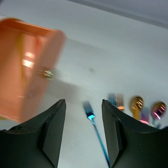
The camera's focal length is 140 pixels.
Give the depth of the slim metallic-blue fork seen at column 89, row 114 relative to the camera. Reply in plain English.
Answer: Approximately 414 millimeters.
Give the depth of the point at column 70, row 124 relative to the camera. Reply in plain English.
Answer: Approximately 408 millimeters.
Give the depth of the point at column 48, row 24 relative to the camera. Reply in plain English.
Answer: Approximately 523 millimeters.
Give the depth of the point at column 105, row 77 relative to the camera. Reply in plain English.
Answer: Approximately 448 millimeters.
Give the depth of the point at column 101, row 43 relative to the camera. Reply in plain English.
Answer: Approximately 487 millimeters.
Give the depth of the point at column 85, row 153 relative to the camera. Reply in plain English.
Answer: Approximately 383 millimeters.
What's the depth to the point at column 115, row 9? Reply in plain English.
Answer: Maybe 535 millimeters.
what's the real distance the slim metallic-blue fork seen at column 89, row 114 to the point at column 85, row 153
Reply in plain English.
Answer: Roughly 108 millimeters in a straight line.
